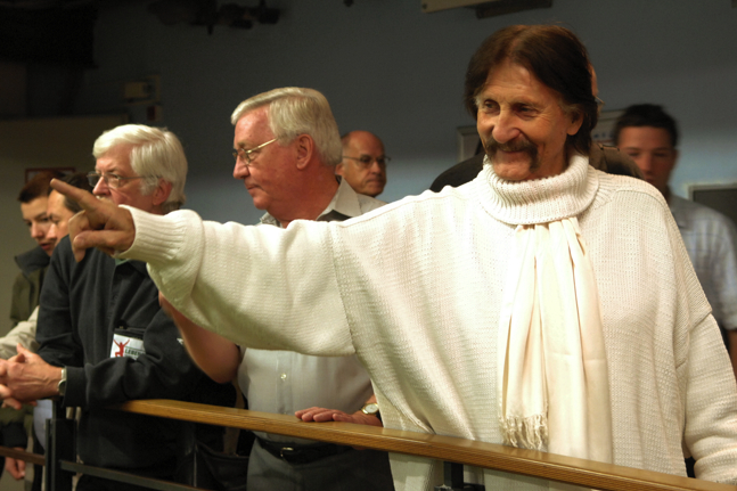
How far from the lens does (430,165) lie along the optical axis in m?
4.79

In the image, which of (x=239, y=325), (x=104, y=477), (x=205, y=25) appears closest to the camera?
(x=239, y=325)

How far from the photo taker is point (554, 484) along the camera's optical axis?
151cm

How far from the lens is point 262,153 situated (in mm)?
2237

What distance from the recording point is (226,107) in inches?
233

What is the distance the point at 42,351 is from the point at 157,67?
13.6 ft

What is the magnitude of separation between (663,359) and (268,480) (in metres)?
0.96

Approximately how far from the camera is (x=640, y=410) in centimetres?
154

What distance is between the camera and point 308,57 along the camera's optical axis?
5.47 meters

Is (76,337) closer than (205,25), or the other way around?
(76,337)

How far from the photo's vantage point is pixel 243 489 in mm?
2162

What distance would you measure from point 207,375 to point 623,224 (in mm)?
1094

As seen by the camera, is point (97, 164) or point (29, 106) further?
point (29, 106)

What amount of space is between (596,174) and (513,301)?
33 centimetres

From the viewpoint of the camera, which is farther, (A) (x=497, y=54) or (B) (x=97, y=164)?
(B) (x=97, y=164)

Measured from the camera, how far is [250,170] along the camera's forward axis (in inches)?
88.2

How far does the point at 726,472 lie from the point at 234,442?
112 centimetres

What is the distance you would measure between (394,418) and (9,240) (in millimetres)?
5349

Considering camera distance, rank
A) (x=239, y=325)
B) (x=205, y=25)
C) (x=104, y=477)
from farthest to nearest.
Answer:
(x=205, y=25), (x=104, y=477), (x=239, y=325)

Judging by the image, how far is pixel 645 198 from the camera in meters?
1.64

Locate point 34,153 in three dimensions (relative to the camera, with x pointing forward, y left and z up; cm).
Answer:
(643, 241, 67)

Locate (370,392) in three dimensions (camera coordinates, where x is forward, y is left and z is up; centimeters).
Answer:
(213, -1, -35)

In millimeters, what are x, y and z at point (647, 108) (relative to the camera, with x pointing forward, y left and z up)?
(2993, -919, 450)
